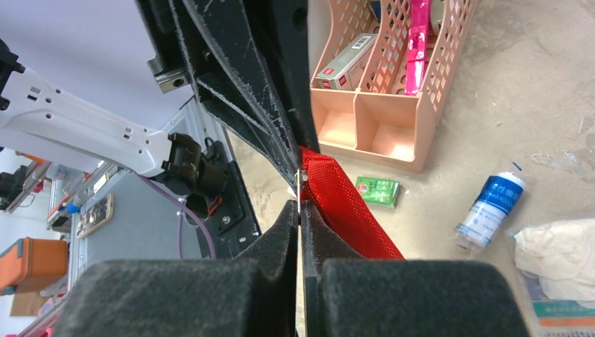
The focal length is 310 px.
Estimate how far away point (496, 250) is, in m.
0.329
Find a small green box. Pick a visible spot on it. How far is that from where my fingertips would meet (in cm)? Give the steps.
Where the fingertips would meet: at (299, 204), depth ≈ 15.0 cm
Small green box: at (377, 189), depth ≈ 40.7 cm
Ahead = object depth - fingertip depth = 40.7 - 15.0 = 25.7 cm
Right of the fingertips ≈ 10.0 cm
Down from the fingertips ≈ 0.7 cm
Total distance = √(ahead² + right² + down²) = √(25.7² + 10.0² + 0.7²) = 27.6 cm
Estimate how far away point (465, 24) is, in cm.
41.7
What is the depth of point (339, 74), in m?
0.421
